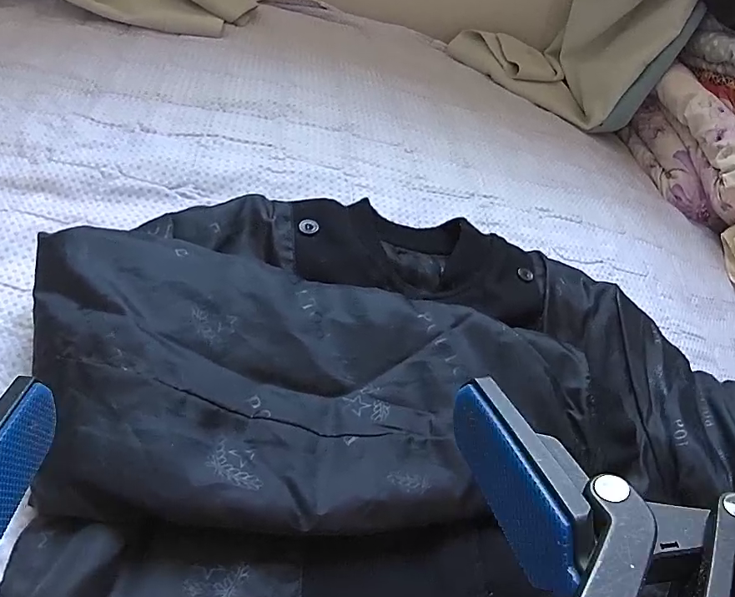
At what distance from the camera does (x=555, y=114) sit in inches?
31.16

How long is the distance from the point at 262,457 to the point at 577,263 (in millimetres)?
401

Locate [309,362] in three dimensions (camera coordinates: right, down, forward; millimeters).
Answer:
(-33, 37, 292)

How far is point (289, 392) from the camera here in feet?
0.91

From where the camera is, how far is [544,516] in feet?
0.27

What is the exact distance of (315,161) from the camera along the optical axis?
49.4 cm

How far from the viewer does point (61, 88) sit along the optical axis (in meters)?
0.45

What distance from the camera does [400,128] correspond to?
592 millimetres

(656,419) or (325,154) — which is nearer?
(656,419)

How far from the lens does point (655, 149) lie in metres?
0.76

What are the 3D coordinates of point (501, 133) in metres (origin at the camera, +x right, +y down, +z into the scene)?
(0.194, -0.220, 0.670)

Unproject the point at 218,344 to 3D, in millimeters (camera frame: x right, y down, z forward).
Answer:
(-79, 26, 268)

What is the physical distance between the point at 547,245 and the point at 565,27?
2.006 ft

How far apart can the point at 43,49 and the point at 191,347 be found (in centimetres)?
49.9

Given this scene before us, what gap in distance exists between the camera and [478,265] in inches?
16.91

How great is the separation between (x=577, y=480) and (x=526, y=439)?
0.049 feet

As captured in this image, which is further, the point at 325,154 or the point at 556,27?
the point at 556,27

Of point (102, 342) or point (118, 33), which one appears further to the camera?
point (118, 33)

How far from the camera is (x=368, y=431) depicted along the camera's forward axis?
278 mm

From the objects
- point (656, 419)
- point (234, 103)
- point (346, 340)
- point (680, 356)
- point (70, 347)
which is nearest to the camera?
point (70, 347)

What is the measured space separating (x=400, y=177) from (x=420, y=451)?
1.060 ft

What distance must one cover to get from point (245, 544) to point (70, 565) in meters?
0.09

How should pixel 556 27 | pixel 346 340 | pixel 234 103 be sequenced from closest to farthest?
1. pixel 346 340
2. pixel 234 103
3. pixel 556 27
